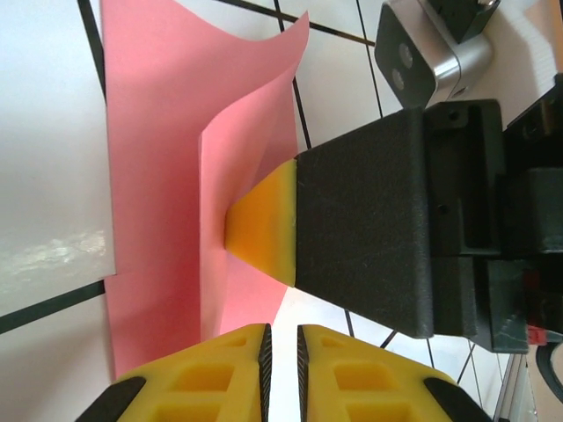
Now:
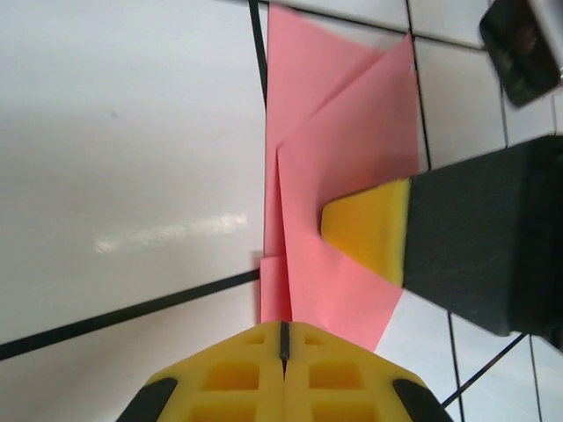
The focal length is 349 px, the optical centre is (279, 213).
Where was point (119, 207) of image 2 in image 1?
out of view
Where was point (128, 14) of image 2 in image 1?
out of view
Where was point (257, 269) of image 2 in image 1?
[103, 280]
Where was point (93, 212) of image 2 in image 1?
out of view
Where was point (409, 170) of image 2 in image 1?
[291, 154]
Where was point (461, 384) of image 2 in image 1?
hidden
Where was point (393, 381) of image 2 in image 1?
on the gripper
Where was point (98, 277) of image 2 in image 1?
out of view
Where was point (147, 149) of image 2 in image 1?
out of view
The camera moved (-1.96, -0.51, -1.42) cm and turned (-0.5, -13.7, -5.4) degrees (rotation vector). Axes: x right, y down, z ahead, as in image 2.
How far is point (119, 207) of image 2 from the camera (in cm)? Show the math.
Match in image 1: out of view, so can't triangulate
Depth: about 10.0 cm
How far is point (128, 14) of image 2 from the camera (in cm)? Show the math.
Match in image 1: out of view, so can't triangulate
Depth: about 10.3 cm
